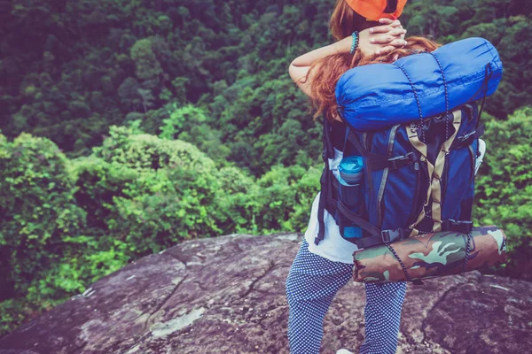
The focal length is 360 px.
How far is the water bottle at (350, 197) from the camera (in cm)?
107.2
